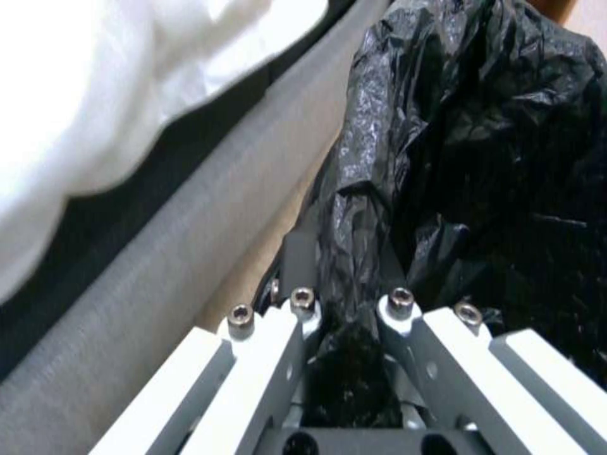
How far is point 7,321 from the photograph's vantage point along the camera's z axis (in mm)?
221

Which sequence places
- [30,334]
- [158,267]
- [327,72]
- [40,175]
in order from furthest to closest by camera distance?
[327,72] > [158,267] > [30,334] > [40,175]

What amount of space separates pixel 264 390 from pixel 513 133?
0.174m

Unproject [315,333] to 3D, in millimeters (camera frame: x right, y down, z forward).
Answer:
(4, 25, 95)

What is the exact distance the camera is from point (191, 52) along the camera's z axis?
0.235 metres

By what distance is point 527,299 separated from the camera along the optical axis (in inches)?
7.83

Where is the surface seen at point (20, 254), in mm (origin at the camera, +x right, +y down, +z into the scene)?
(-155, 12, 167)

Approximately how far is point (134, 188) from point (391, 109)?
25.4 centimetres

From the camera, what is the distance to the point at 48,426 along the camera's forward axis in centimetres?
27.2

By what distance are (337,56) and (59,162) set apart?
0.550m

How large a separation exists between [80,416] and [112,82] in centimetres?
27.5

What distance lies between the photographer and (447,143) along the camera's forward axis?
178 mm

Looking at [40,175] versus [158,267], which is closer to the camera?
[40,175]

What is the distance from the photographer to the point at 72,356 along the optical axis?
10.64 inches

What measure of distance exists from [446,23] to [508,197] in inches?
3.58

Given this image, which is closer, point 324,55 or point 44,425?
point 44,425

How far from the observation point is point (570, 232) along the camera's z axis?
182 mm

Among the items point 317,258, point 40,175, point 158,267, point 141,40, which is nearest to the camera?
point 317,258

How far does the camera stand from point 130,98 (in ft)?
0.597

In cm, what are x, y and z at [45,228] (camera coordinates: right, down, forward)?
(-14.6, 0.1, 17.3)

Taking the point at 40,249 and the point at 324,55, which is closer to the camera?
the point at 40,249

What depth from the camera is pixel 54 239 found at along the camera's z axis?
232 mm

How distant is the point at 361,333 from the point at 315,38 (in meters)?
0.551
